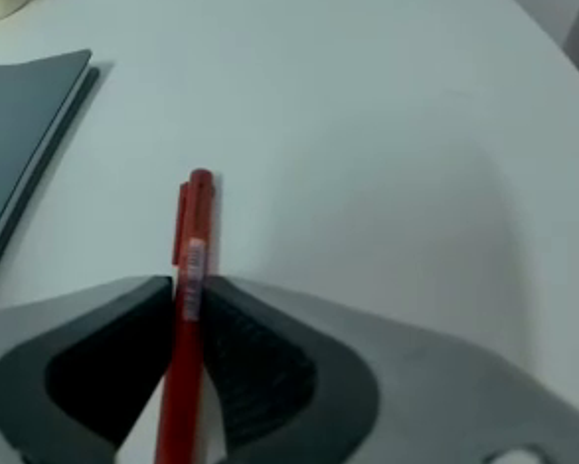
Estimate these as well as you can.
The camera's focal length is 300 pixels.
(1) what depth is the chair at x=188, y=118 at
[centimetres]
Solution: Not in this picture.
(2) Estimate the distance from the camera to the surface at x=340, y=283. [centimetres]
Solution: 13.1
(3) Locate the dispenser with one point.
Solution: Not in frame.
